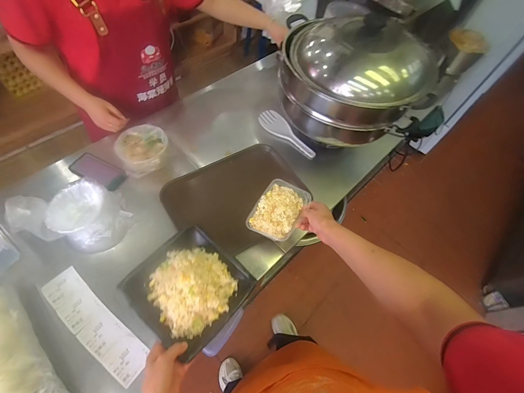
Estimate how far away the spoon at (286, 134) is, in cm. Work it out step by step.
Opposite edges: (261, 113), (314, 157)
True size across the view: about 24.8 cm
Apparent size = sqrt((314 - 261)^2 + (157 - 113)^2) = 69 px
Focal length: about 270 px
Distance = focal length * true size / apparent size = 270 * 24.8 / 69 = 97.0 cm
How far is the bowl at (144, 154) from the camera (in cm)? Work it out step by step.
Opposite edges: (113, 146), (167, 146)
True size across the view: about 16.3 cm
Apparent size = 167 - 113 = 54 px
Distance = focal length * true size / apparent size = 270 * 16.3 / 54 = 81.5 cm
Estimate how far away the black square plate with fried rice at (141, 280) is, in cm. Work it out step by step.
Opposite edges: (156, 336), (234, 258)
True size across the view: about 22.9 cm
Apparent size = sqrt((234 - 156)^2 + (336 - 258)^2) = 110 px
Distance = focal length * true size / apparent size = 270 * 22.9 / 110 = 56.2 cm
